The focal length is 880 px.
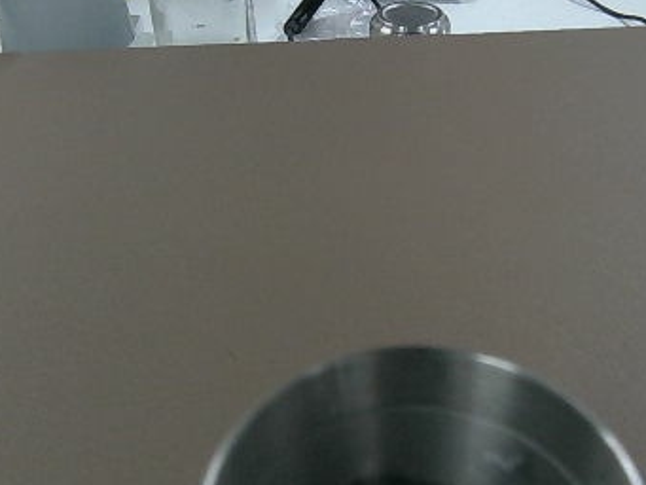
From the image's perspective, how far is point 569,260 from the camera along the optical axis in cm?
30.5

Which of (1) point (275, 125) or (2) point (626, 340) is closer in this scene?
(2) point (626, 340)

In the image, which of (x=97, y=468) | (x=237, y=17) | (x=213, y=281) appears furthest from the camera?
(x=237, y=17)

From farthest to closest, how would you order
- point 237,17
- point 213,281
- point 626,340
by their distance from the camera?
point 237,17, point 213,281, point 626,340

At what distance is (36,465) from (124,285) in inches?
2.96

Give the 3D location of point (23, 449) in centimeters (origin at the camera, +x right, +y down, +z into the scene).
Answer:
(-8.2, 5.7, 25.3)

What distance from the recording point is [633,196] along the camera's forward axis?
33.3 centimetres

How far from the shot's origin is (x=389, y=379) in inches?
4.38

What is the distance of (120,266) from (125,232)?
0.020 meters

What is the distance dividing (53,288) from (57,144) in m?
0.098

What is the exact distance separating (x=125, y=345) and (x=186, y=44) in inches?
10.45

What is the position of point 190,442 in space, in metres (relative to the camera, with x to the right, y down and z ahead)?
(-0.037, 0.056, 0.252)

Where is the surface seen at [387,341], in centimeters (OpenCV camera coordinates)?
(2.0, 3.1, 27.8)

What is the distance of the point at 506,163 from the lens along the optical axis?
0.355 metres

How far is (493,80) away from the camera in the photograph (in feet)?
1.359

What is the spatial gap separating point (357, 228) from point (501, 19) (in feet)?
1.506

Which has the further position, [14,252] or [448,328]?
[14,252]

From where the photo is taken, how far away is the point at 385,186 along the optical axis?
347 mm

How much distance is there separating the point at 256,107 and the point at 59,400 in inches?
7.06

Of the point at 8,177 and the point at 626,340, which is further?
the point at 8,177

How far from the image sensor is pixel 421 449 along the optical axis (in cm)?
11.5

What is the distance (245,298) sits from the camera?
0.298 meters

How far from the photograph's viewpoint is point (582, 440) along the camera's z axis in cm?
10.0
